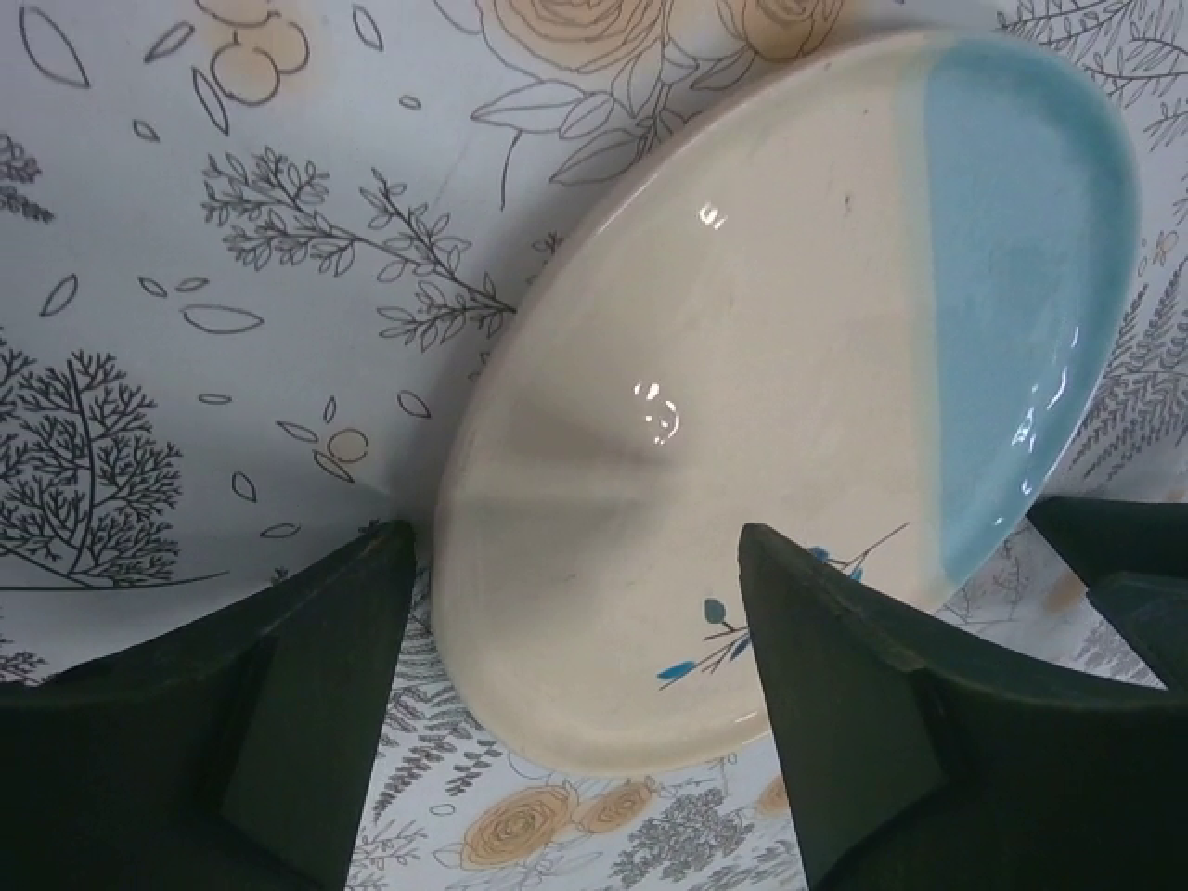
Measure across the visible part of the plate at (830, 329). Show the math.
Actual size: about 19.7 cm
Opposite edges: (474, 712), (1085, 79)
Size in the image = sqrt((1085 - 474)^2 + (712 - 79)^2) = 880 px
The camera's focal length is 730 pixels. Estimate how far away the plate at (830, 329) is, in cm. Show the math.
Depth = focal length * actual size / size in the image = 730 * 19.7 / 880 = 16.3 cm
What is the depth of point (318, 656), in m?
0.10
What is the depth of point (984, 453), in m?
0.23
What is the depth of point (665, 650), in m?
0.20
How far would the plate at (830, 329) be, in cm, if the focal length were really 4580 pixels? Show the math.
Depth = focal length * actual size / size in the image = 4580 * 19.7 / 880 = 102.5 cm
